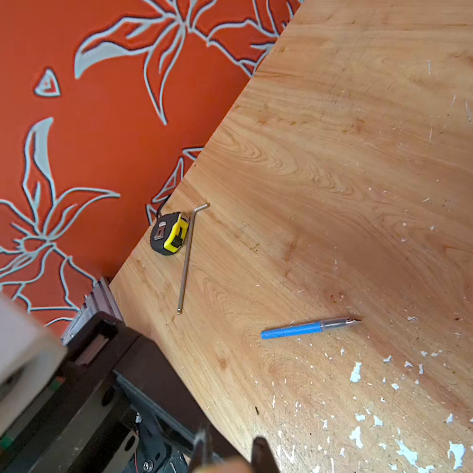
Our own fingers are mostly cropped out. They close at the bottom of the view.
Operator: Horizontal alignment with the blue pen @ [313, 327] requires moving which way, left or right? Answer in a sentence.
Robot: Pretty sure it's right.
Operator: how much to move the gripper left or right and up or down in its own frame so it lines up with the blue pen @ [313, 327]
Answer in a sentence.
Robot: Move the gripper 97 mm right and 129 mm down.
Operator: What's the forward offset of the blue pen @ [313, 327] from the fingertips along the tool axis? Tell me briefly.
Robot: The blue pen @ [313, 327]: 235 mm.
